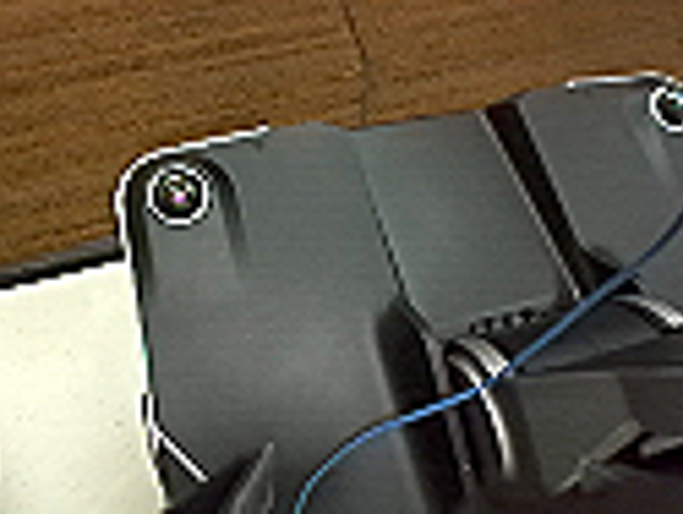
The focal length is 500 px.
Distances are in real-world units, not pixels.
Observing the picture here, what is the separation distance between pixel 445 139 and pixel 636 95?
226 mm

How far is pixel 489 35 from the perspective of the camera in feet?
2.90

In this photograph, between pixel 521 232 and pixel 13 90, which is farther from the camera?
pixel 13 90

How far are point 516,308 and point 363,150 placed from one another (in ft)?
0.74

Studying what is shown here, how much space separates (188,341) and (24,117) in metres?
0.50

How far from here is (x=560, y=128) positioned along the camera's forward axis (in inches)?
21.30

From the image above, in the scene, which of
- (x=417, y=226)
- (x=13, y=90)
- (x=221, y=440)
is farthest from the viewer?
(x=13, y=90)

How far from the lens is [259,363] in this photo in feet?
1.37

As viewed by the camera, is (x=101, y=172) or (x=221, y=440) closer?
(x=221, y=440)

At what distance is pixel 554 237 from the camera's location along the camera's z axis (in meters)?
0.52

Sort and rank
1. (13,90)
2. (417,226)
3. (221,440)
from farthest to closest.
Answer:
1. (13,90)
2. (417,226)
3. (221,440)

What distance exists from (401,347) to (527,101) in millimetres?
312

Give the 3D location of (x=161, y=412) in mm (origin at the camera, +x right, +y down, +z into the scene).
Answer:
(-145, 126, 398)

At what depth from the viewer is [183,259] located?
1.425 ft

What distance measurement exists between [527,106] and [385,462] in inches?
15.63

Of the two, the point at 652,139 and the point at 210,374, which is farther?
the point at 652,139

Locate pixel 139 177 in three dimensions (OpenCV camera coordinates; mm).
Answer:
(-182, -72, 446)

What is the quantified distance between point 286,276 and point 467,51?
0.62 metres

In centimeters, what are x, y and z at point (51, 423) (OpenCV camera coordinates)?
(-34.4, 19.9, 58.7)

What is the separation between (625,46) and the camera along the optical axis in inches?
37.29

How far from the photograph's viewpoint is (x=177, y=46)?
29.59 inches

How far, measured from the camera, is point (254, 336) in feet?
1.40

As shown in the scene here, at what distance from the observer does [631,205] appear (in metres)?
0.53
